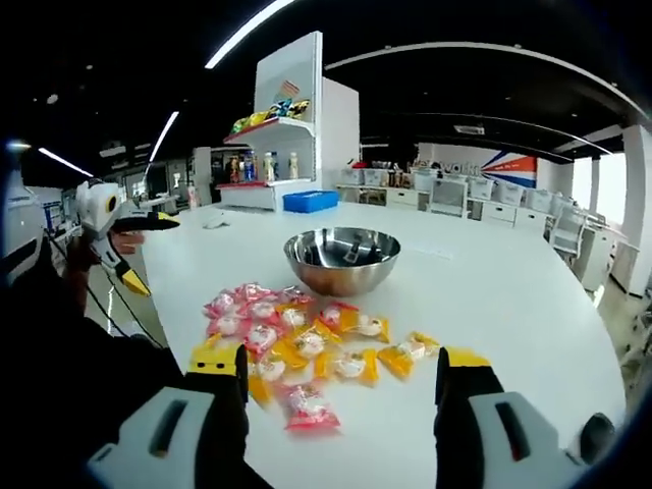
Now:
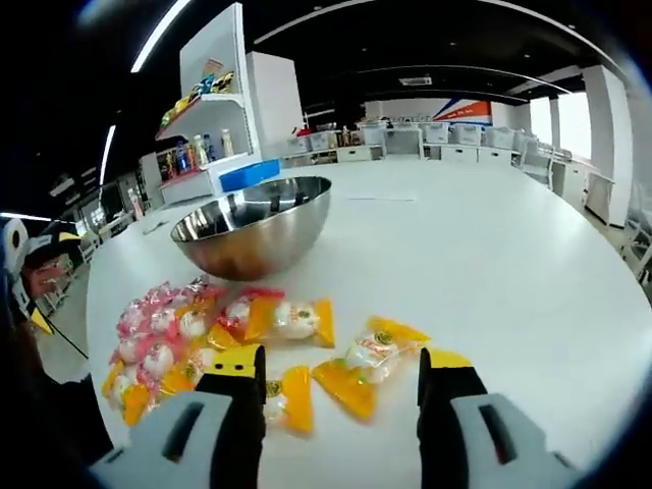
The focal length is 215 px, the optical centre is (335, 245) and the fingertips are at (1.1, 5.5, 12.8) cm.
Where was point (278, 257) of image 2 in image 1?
[359, 290]
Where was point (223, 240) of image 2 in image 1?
[326, 271]
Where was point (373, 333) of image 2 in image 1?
[413, 338]
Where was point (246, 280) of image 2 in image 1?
[333, 296]
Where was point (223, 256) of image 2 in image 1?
[325, 281]
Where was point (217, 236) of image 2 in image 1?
[323, 268]
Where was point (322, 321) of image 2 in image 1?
[383, 329]
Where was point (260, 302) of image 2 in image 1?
[345, 311]
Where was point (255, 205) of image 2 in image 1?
[340, 244]
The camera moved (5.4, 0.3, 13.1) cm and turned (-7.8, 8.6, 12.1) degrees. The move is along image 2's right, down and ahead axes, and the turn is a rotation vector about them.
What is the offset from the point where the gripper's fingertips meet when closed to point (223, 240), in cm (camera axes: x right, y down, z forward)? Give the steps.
Match in image 1: (326, 271)
Lens distortion: too large to triangulate
Depth ≈ 15.1 cm
Right of the camera ≈ -8.7 cm
Down from the camera ≈ -0.3 cm
From the fingertips = (right, down, depth) - fingertips = (-8.7, -0.3, 15.1) - (1.1, 5.5, 12.8) = (-9.8, -5.8, 2.3) cm
Would the fingertips close on that exact spot? no
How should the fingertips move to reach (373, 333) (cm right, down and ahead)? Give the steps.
Match in image 1: (413, 338)
Lens distortion: too large to triangulate
Depth ≈ 13.8 cm
Right of the camera ≈ 2.6 cm
Down from the camera ≈ 6.1 cm
From the fingertips = (right, down, depth) - fingertips = (2.6, 6.1, 13.8) - (1.1, 5.5, 12.8) = (1.5, 0.6, 1.0) cm
Would the fingertips close on that exact spot? maybe
